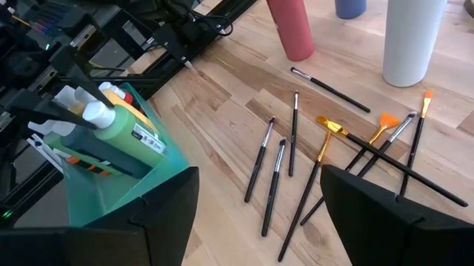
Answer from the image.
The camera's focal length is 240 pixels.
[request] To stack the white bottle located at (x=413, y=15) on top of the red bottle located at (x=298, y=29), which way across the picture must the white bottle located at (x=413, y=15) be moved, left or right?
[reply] Left
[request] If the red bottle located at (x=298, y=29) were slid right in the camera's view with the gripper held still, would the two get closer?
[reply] No
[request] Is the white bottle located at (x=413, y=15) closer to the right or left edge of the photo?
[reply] Right
